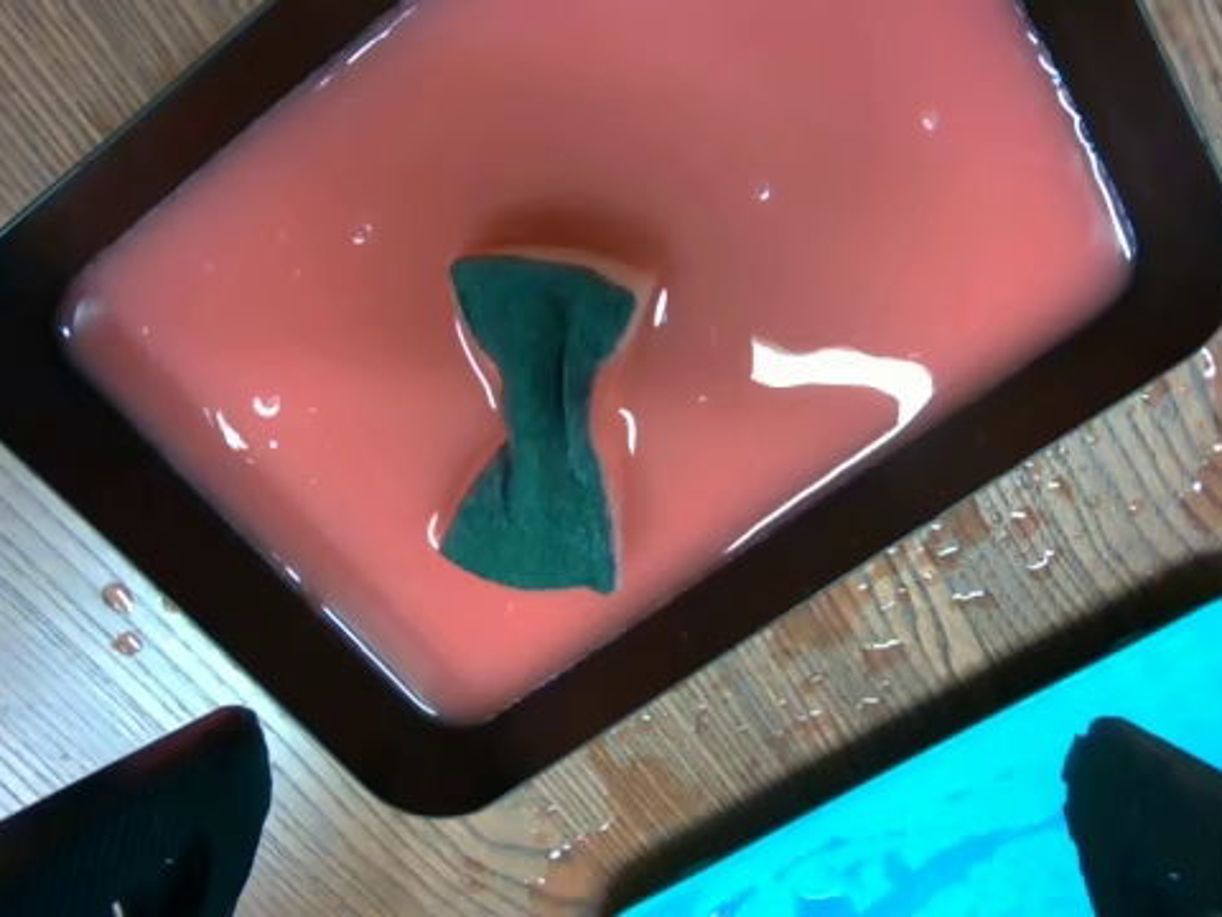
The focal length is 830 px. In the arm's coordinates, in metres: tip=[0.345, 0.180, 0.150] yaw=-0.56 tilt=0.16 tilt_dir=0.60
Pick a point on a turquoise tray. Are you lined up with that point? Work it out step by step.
Turquoise tray: at (1202, 701)
Spot straight below the gripper: (634, 420)
Offset right in the picture ≈ 0.196 m
Offset up in the picture ≈ -0.102 m
Picture right, in the arm's axes = (cos(yaw), sin(yaw)) = (cos(-0.56), sin(-0.56)) = (0.847, -0.531)
Picture up, in the arm's axes = (-sin(yaw), cos(yaw)) = (0.531, 0.847)
Move = offset right × picture right + offset up × picture up = 0.196 × (0.847, -0.531) + (-0.102) × (0.531, 0.847) = (0.112, -0.190) m
New position = tip + move = (0.345, 0.180) + (0.112, -0.190) = (0.457, -0.010) m
Distance to move = √(0.112² + (-0.190)²) = 0.221 m
Lined up (within 0.02 m)? 0.221 ≥ 0.02, so no
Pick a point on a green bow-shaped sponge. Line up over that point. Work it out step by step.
Green bow-shaped sponge: at (543, 421)
Spot straight below the gripper: (634, 420)
Offset right in the picture ≈ -0.023 m
Offset up in the picture ≈ 0.005 m
Picture right, in the arm's axes = (cos(yaw), sin(yaw)) = (cos(-0.56), sin(-0.56)) = (0.847, -0.531)
Picture up, in the arm's axes = (-sin(yaw), cos(yaw)) = (0.531, 0.847)
Move = offset right × picture right + offset up × picture up = -0.023 × (0.847, -0.531) + 0.005 × (0.531, 0.847) = (-0.017, 0.016) m
New position = tip + move = (0.345, 0.180) + (-0.017, 0.016) = (0.328, 0.196) m
Distance to move = √((-0.017)² + 0.016²) = 0.023 m
Lined up before moving (within 0.02 m)? 0.023 ≥ 0.02, so no
